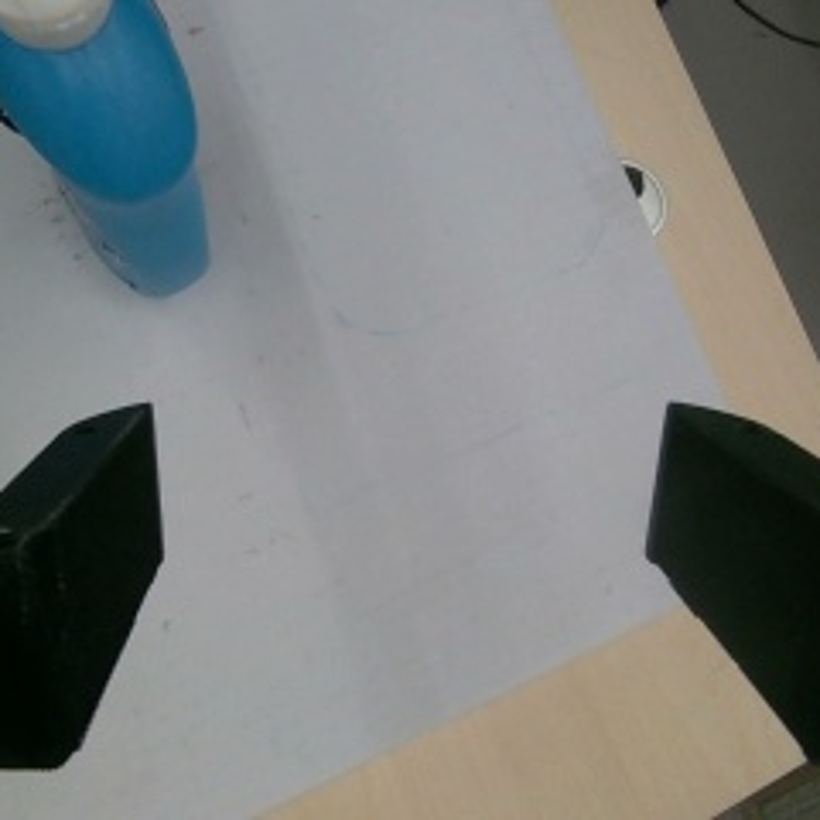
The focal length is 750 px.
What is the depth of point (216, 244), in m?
0.39
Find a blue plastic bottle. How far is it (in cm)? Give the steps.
Pixel: (73, 59)
Edges: (45, 156), (186, 86)
Apparent size = sqrt((186 - 45)**2 + (156 - 86)**2) = 157 px
Physical size ~ 4.5 cm
Distance from the camera = focal length * physical size / apparent size = 750 * 4.5 / 157 = 21.5 cm
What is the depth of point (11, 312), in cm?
36.8
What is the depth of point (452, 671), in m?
0.38
